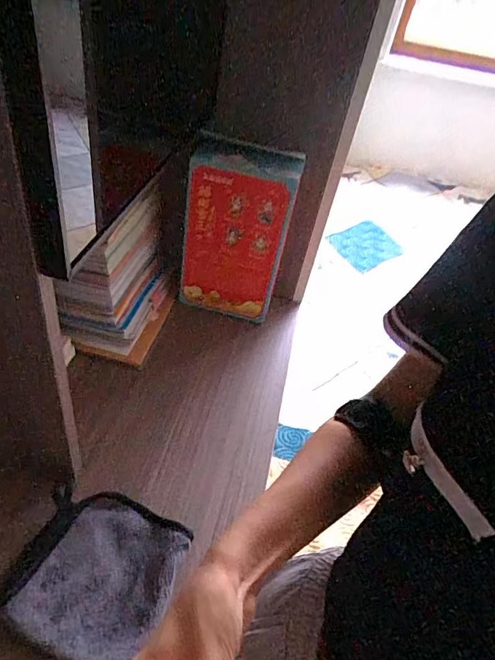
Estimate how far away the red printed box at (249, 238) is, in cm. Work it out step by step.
Edges: (252, 144), (210, 310)
True size ≈ 26.3 cm
Size in the image = √((252 - 210)² + (310 - 144)²) = 171 px
Focal length ≈ 460 px
Depth = focal length × true size / size in the image = 460 × 26.3 / 171 = 70.7 cm
